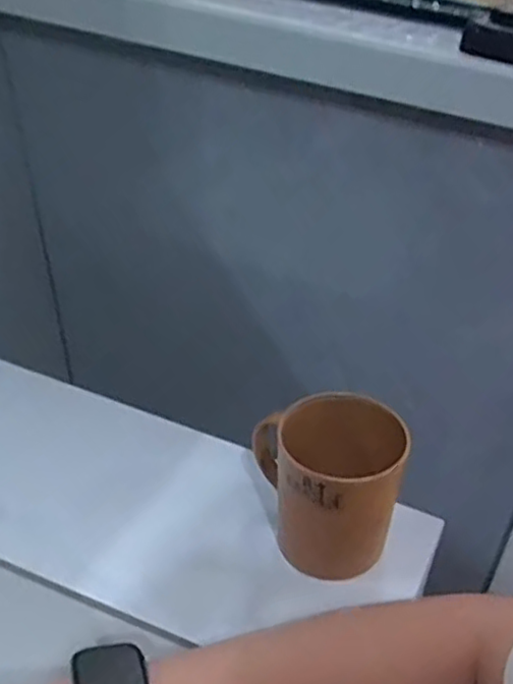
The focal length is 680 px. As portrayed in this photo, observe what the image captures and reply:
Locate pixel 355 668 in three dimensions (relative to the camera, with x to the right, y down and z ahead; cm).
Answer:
(5.4, 18.0, 35.1)

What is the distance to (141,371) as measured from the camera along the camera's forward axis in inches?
31.31

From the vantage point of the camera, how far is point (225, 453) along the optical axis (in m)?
0.576

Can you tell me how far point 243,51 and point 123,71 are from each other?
142mm

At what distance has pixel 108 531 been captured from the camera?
504mm

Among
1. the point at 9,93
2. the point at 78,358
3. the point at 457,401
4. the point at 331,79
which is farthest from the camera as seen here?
the point at 78,358

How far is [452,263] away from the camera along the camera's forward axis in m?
0.563

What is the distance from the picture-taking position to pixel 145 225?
0.731 metres

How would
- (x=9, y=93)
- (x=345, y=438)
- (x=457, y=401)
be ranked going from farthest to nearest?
(x=9, y=93), (x=457, y=401), (x=345, y=438)

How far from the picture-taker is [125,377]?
2.644ft

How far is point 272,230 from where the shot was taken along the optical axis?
2.170 ft

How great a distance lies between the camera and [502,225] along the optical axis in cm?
51.5

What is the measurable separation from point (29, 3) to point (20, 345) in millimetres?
322

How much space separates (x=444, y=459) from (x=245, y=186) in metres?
0.318

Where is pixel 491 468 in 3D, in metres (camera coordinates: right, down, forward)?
(0.227, 0.123, 0.627)

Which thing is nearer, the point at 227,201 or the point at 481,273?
the point at 481,273

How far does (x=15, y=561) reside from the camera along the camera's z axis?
48.9cm

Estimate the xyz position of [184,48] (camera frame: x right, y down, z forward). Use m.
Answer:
(-0.052, -0.228, 0.594)

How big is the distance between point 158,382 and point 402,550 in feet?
1.273

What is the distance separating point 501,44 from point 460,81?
0.112 feet

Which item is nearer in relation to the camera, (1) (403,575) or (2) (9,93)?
(1) (403,575)

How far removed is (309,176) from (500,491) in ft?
1.121

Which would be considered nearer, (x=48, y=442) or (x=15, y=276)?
(x=48, y=442)
